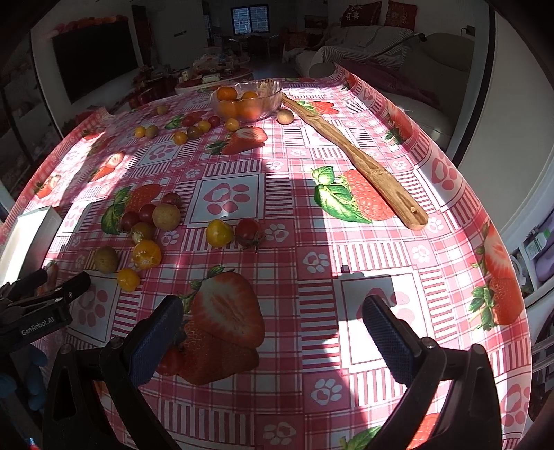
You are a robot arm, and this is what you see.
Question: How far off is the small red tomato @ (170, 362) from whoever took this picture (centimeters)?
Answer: 10.4 centimeters

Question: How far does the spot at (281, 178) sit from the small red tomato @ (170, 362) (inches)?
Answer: 7.5 inches

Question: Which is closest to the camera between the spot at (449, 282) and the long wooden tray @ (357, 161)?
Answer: the spot at (449, 282)

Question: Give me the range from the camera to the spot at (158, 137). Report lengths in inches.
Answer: 12.5 inches

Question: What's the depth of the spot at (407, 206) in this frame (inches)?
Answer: 6.8 inches

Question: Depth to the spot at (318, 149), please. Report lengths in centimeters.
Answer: 24.7 centimeters

